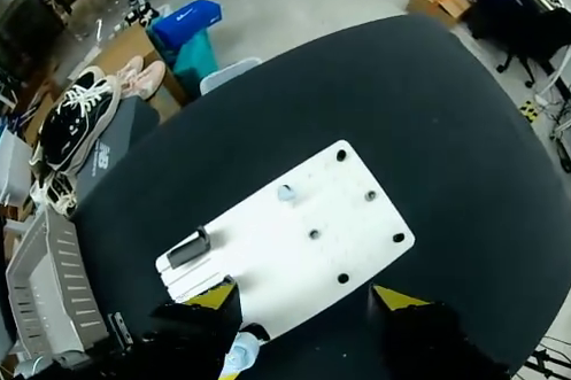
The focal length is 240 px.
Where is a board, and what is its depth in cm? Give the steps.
Location: (300, 242)
Endpoints: (248, 197), (321, 311)
Apparent span = √((321 − 248)² + (311 − 197)²) = 135 px
Actual span ≈ 16.0 cm
Distance from the camera = focal length × actual span ÷ apparent span = 240 × 16.0 ÷ 135 = 28.4 cm
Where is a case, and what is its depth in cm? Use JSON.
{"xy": [240, 350], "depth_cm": 14.1}
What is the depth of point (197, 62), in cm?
91.0
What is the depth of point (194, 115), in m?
0.326
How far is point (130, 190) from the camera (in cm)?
30.4
